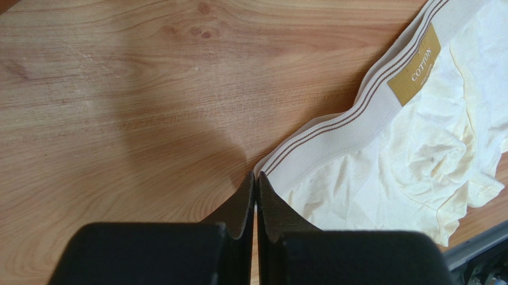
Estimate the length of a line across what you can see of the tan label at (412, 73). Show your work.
Physical size ≈ 5.1 cm
Edge pixels: (396, 96), (438, 39)
Size in the image = √((438 - 396)² + (96 - 39)²) = 71 px
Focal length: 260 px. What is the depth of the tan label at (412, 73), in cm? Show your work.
Distance from the camera = focal length · physical size / size in the image = 260 · 5.1 / 71 = 18.7 cm
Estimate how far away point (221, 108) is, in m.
0.138
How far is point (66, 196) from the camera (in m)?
0.122
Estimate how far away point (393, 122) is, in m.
0.194
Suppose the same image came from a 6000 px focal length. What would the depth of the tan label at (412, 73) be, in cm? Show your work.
Distance from the camera = focal length · physical size / size in the image = 6000 · 5.1 / 71 = 431.0 cm
